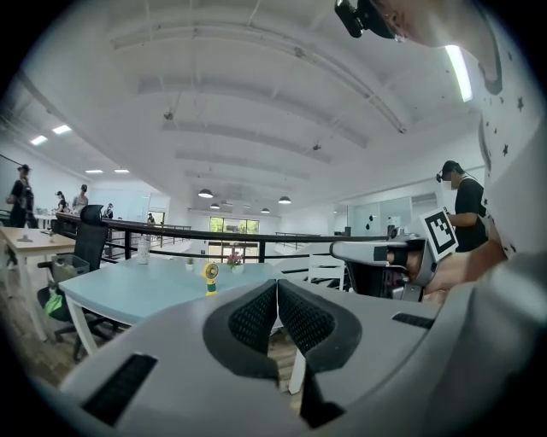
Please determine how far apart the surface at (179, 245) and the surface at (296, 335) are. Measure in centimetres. It comes to 653.1cm.
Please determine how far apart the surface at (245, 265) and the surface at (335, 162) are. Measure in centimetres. It comes to 466.1cm.
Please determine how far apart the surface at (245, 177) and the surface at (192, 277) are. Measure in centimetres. It comes to 533.0cm.
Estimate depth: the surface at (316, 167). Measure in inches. The surface at (316, 167) sits about 180.4in away.
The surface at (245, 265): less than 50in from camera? Yes
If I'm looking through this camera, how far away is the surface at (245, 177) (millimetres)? 5488mm.
